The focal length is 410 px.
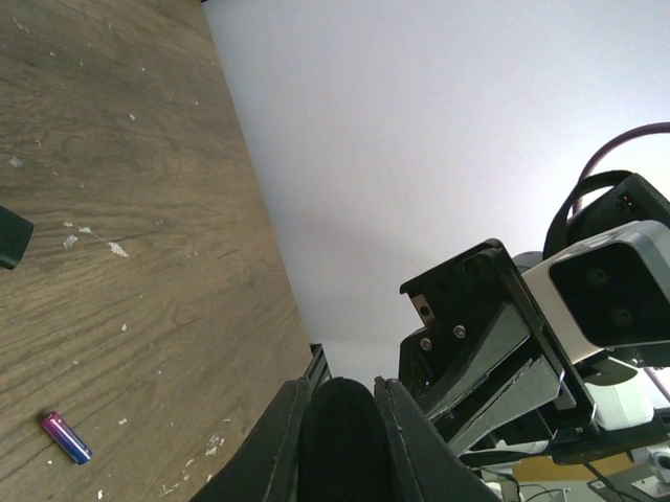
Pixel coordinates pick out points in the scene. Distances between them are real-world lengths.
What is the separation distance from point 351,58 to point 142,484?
2.369 feet

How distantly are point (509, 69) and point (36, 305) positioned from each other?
76.2 cm

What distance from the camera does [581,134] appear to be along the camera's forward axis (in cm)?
71.5

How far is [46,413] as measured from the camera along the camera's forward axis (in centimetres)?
27.1

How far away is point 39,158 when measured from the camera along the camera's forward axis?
0.318m

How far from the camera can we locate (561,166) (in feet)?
2.400

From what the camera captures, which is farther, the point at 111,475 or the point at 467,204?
the point at 467,204

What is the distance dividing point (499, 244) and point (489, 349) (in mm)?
58

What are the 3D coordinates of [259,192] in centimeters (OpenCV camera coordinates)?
(-14.8, -11.4, 75.7)

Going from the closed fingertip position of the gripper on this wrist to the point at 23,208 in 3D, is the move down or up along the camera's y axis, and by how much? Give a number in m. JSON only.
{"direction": "up", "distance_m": 0.068}

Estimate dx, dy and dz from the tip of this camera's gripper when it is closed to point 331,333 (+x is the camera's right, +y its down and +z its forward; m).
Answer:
(-0.017, 0.130, 0.767)

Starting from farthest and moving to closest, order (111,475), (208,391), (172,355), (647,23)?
(647,23)
(208,391)
(172,355)
(111,475)

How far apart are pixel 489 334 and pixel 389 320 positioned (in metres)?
0.672

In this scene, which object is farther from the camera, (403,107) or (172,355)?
(403,107)

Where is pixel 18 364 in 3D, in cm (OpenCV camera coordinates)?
(-20.7, 7.1, 26.2)

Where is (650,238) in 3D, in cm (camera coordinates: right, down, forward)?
(11.8, -0.6, 15.4)

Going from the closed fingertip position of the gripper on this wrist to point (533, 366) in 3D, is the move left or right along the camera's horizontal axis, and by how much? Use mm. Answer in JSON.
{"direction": "right", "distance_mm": 85}

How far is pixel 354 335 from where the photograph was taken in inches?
33.75

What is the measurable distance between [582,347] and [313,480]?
0.570 ft

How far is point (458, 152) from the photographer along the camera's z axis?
2.485 ft

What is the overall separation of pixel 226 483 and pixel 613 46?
2.875ft

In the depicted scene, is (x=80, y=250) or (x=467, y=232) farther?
(x=467, y=232)

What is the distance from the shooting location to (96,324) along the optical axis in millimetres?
330

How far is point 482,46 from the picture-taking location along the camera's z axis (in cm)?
71.8

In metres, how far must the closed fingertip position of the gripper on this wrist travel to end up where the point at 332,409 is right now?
0.020

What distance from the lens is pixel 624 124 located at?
70.0 cm

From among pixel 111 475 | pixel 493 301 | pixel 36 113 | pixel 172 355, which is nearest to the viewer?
pixel 493 301
